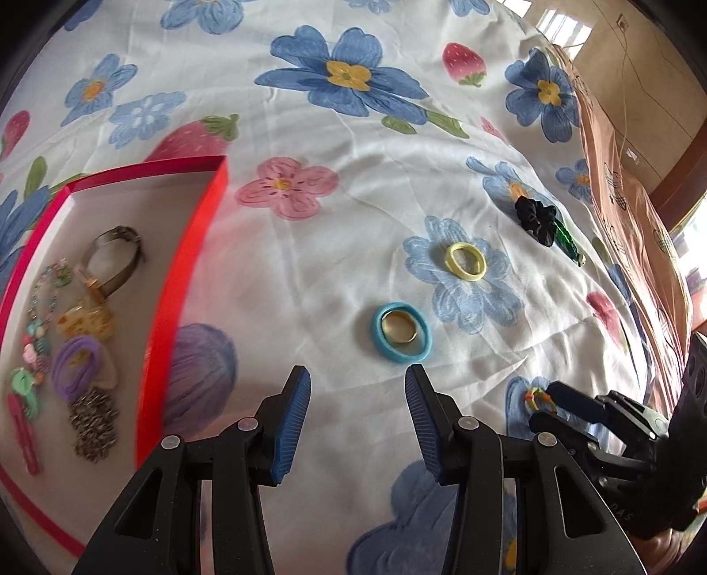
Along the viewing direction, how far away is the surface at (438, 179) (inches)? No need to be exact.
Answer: roughly 10 inches
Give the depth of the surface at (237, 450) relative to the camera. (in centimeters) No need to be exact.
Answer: roughly 6 centimeters
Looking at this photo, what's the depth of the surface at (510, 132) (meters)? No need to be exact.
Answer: roughly 0.47 meters
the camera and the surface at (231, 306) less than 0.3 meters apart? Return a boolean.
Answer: true
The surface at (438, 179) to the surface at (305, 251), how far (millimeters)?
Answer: roughly 166 millimeters
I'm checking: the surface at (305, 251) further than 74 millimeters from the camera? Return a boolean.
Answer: true
